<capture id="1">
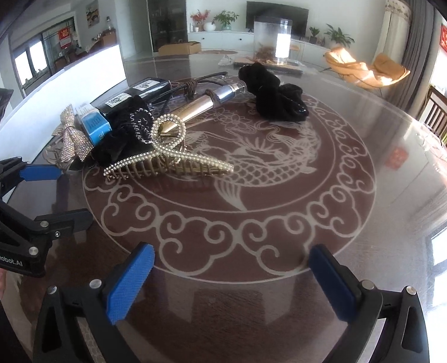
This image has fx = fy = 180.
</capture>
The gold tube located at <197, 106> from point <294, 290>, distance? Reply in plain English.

The actual distance between the gold tube located at <197, 106> and point <294, 290> is close to 20.6 centimeters.

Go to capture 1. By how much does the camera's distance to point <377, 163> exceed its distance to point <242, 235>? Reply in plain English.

The camera's distance to point <377, 163> is greater than its distance to point <242, 235> by 4.5 centimeters.

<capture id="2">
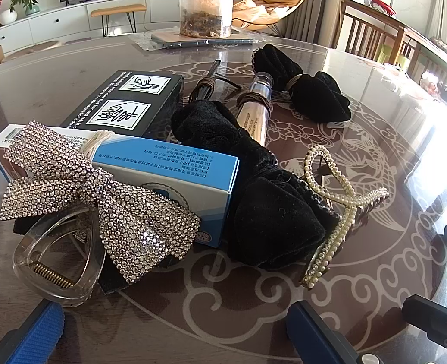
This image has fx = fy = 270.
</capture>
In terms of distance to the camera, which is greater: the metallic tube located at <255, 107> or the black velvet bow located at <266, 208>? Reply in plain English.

Comparing the metallic tube located at <255, 107> with the black velvet bow located at <266, 208>, the object at greater depth is the metallic tube.

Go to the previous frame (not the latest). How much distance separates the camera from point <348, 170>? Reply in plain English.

Point <348, 170> sits 15.6 centimeters from the camera.

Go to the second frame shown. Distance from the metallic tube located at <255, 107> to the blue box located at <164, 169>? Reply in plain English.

The Euclidean distance from the blue box located at <164, 169> to the metallic tube located at <255, 107> measures 12.7 centimeters.

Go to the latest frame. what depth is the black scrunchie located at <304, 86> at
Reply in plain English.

Measured from the camera, the black scrunchie located at <304, 86> is 24.0 centimeters away.

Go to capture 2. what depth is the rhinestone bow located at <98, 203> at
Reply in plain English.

The rhinestone bow located at <98, 203> has a depth from the camera of 8.7 centimeters.

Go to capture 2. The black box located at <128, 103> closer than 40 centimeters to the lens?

Yes

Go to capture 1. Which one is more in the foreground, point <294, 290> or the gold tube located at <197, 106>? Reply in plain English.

Weighing point <294, 290> against the gold tube located at <197, 106> for camera distance, the nearer is point <294, 290>.

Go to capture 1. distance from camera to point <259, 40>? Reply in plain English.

The scene depth at point <259, 40> is 32.2 centimeters.

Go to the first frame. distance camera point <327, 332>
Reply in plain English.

Judging by eye, point <327, 332> is 7.2 centimeters from the camera.

